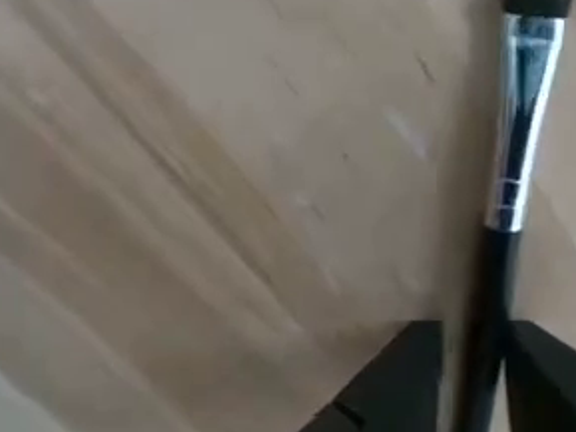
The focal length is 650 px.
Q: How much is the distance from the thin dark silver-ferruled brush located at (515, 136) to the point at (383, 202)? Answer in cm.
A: 1.8
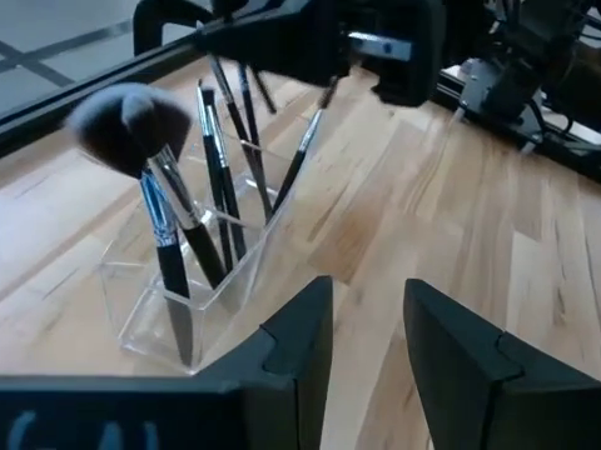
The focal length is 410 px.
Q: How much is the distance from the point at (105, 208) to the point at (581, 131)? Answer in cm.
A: 65.3
